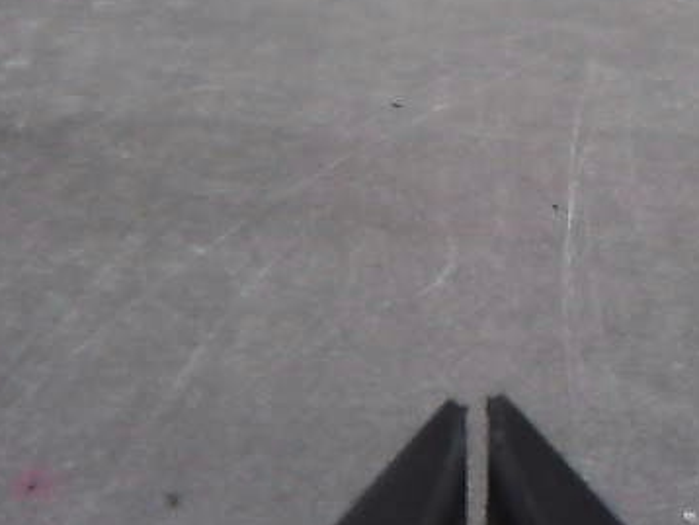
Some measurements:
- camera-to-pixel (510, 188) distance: 0.387 meters
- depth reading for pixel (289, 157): 0.397 meters
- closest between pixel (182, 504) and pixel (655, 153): Pixel (182, 504)
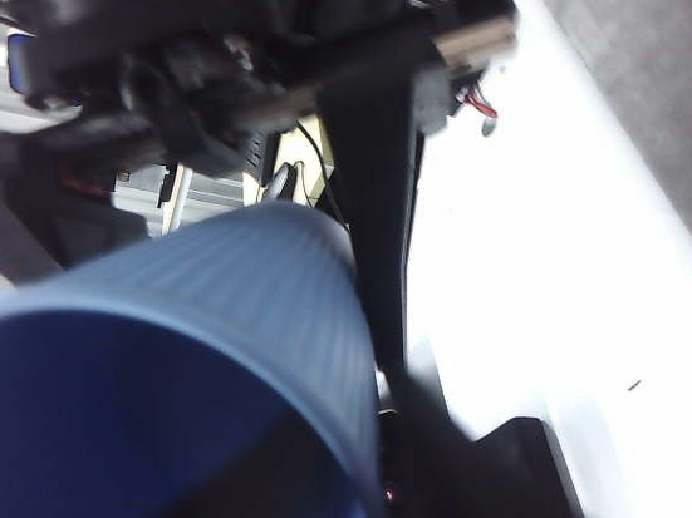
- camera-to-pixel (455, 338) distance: 0.384 meters
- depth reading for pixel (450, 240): 0.407 meters
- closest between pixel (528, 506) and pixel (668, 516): Pixel (528, 506)
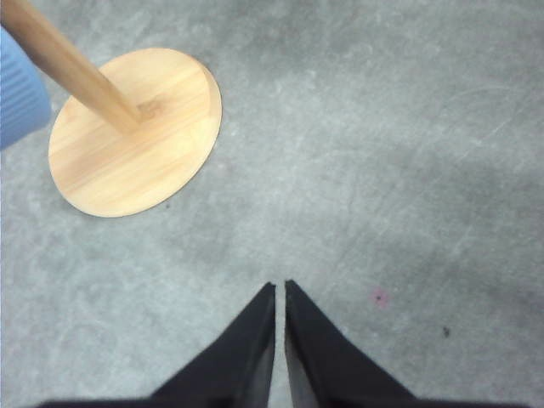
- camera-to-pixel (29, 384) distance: 0.252 meters
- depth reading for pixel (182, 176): 0.275 meters
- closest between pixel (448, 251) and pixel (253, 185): Pixel (448, 251)
